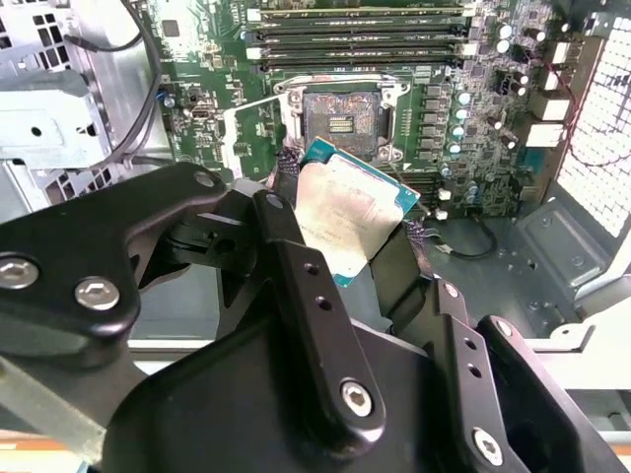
> In three-dimensional space, how far apart are the point at (341, 239) and the point at (244, 34), in cm? Round it.
I'd say 19 centimeters.
> Okay, the point at (550, 208) versus the point at (369, 407): which one's closer to the camera?
the point at (369, 407)
> camera to the point at (461, 227) distance pls
I need it in cm. Round it.
It's roughly 35 centimeters from the lens.
> camera to the point at (133, 262) distance pls
I need it in cm. Round it.
8 centimeters, roughly.
> Is the point at (341, 239) nearer to the point the photo was taken from than the point at (117, 72)?
Yes
> Looking at this photo, what's the depth of the point at (244, 34), in cm? Round it.
I'd say 27 centimeters.
> Give the 3D distance separating the point at (461, 227) and the point at (133, 262). I need it in cm. Round it.
I'd say 32 centimeters.
